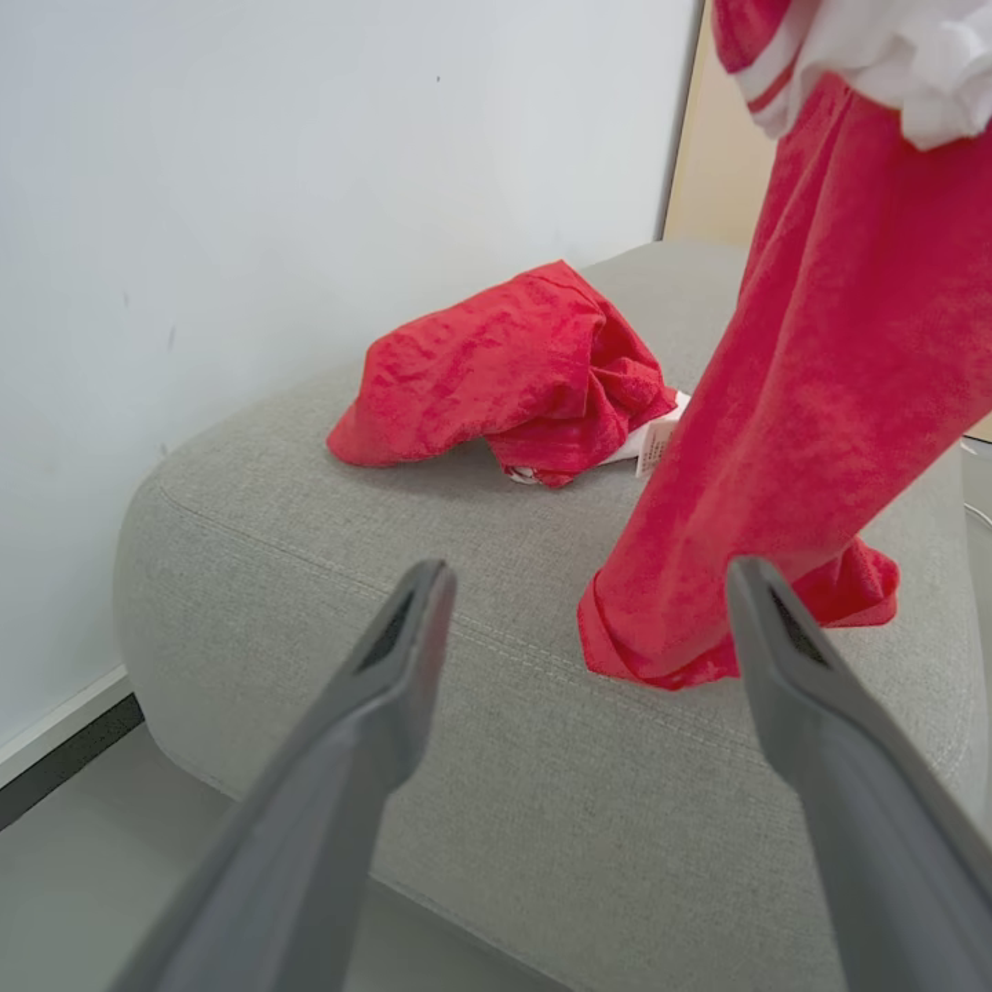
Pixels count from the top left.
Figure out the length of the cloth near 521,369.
19.4 cm
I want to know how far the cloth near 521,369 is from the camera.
37.3 cm
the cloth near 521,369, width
10.8 cm
